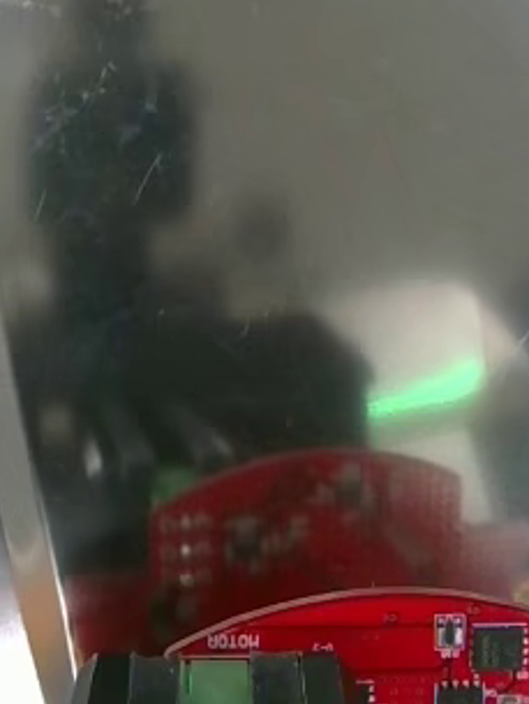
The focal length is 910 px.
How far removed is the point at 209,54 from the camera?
0.113m

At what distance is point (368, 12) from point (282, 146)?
21mm

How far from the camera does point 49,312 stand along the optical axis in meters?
0.118

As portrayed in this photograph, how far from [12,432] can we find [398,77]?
0.070 metres

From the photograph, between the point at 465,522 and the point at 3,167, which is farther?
the point at 465,522

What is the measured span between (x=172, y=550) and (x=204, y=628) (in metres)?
0.013

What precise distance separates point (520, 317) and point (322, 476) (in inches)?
1.41

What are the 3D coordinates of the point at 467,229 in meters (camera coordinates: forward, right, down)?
(0.125, 0.028, -0.017)

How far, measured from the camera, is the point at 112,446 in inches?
4.89

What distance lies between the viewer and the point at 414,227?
12.3 cm

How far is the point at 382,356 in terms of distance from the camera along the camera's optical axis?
0.127 m

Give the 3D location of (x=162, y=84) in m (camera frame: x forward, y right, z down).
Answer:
(0.113, -0.013, -0.034)

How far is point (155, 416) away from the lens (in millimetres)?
124

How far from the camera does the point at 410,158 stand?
0.396 feet

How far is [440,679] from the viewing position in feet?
0.421

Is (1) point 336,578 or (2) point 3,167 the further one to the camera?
(1) point 336,578

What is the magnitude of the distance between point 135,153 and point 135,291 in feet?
0.060

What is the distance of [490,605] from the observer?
128mm

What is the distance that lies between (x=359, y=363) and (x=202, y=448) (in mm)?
25

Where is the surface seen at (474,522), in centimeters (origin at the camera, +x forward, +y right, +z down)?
(13.6, 3.0, 2.5)
